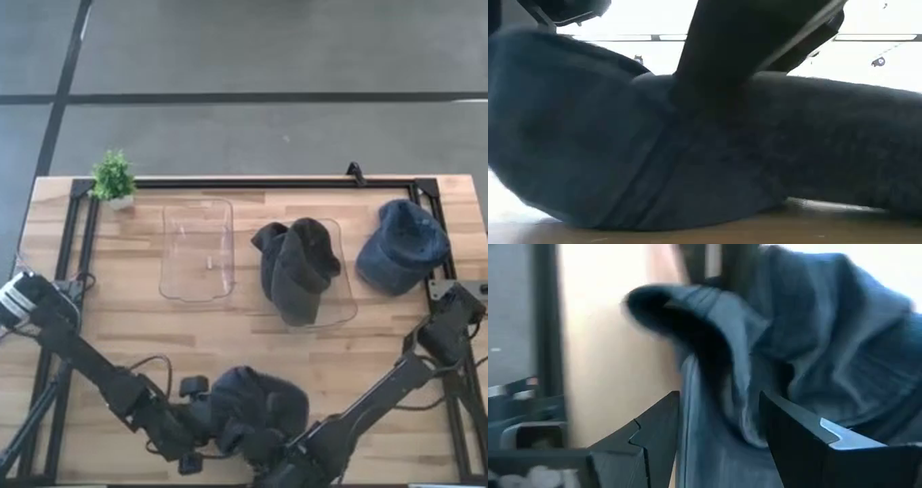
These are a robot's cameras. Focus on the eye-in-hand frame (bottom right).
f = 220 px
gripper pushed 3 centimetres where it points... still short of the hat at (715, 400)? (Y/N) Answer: N
